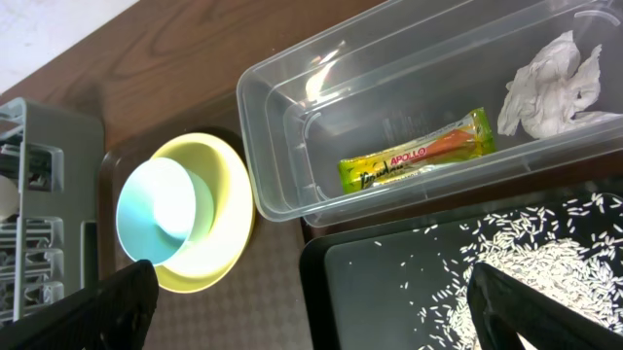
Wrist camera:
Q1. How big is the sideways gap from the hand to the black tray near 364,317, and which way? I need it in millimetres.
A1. 51 mm right, roughly.

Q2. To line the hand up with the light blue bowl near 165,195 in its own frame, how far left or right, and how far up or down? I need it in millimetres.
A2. It's 181 mm left and 118 mm down.

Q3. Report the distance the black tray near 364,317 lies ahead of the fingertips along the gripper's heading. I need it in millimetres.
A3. That'd be 139 mm.

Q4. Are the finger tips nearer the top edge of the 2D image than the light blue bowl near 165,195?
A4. No.

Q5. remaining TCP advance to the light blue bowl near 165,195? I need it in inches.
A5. Still 10.8 in.

